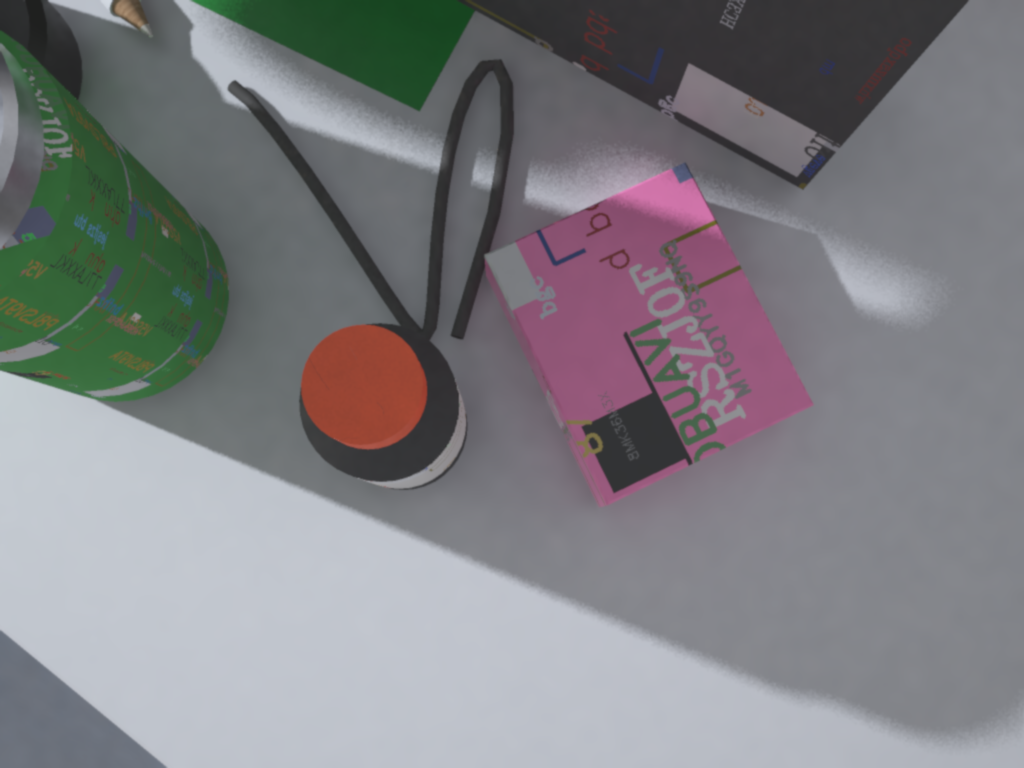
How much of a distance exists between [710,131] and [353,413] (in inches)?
7.24

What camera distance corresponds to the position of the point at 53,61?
32.7 cm

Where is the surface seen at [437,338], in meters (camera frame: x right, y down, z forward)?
(-0.026, -0.016, 0.339)

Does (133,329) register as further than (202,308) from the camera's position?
No

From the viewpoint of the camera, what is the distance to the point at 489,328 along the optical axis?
0.340m

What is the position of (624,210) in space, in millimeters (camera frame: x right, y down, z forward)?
(37, -58, 317)

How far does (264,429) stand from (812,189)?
0.215m

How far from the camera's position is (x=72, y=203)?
0.709 ft

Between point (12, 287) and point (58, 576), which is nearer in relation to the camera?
point (12, 287)

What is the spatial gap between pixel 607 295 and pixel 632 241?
2.0cm

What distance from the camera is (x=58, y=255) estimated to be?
0.218 m

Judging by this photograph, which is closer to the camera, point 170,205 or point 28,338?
point 28,338

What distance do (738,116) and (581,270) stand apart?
3.02 inches

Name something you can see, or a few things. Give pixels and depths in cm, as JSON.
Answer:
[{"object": "box", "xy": [644, 334], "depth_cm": 31.1}]

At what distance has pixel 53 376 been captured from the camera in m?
0.276

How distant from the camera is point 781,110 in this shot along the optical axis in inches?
12.08

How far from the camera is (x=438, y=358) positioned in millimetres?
264

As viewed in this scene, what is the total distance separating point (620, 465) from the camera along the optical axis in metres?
0.305
